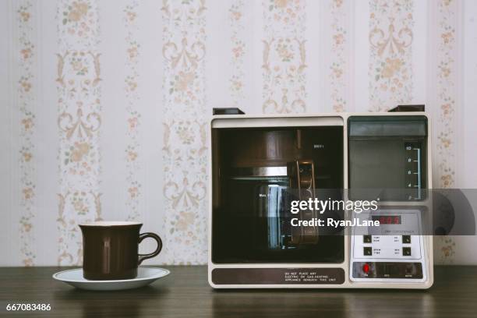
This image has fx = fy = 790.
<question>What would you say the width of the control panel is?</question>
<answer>11.4 centimeters</answer>
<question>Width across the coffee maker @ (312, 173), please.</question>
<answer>28.6 centimeters</answer>
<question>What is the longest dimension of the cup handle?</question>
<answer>4.8 centimeters</answer>
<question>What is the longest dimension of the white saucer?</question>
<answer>15.1 centimeters</answer>
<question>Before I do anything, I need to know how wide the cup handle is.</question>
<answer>3.1 centimeters</answer>
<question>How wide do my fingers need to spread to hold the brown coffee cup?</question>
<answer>7.6 centimeters</answer>
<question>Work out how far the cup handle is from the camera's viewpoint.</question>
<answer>108.8 centimeters</answer>
